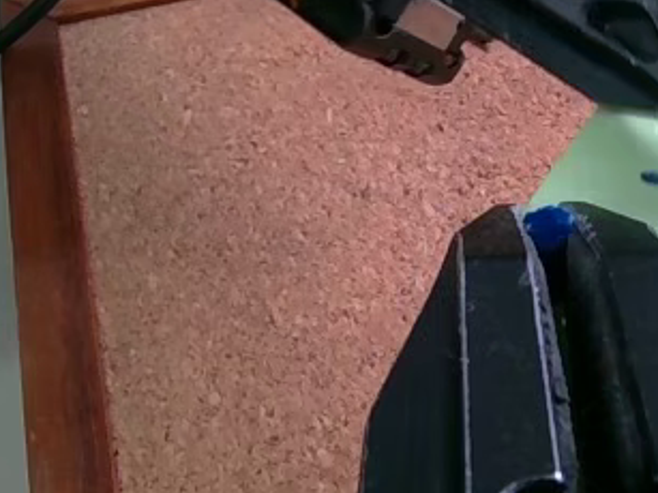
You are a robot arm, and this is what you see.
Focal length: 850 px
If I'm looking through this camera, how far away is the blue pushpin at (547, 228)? Close to 86 mm.
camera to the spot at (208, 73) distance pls Approximately 263 mm.
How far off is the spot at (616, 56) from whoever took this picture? That's 117 mm.
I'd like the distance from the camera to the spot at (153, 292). Its depth is about 224 mm.
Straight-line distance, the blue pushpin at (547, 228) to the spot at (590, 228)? About 5 mm, straight-line.
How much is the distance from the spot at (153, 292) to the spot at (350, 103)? 80 mm
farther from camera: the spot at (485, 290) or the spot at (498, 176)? The spot at (498, 176) is deeper.
